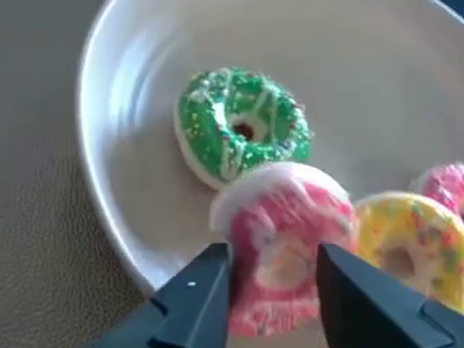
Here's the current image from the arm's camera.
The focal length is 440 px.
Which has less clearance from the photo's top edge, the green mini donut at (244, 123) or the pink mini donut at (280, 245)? the green mini donut
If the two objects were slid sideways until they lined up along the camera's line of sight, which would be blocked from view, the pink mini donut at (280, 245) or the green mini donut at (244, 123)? the green mini donut
